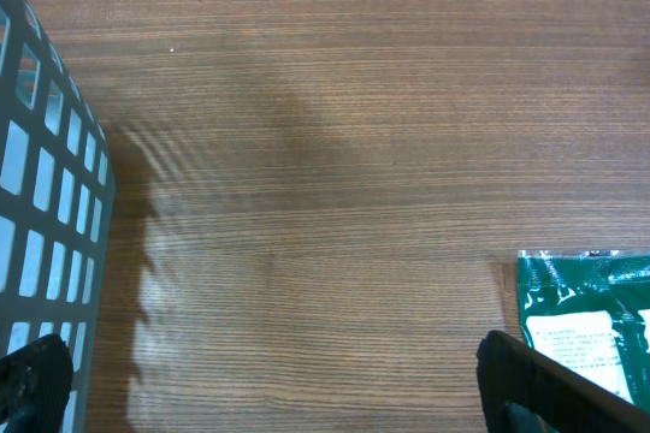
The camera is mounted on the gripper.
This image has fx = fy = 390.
[INFO] left/right shift for the package: Right by 9in
[INFO] end effector approach offset of the package: 6in
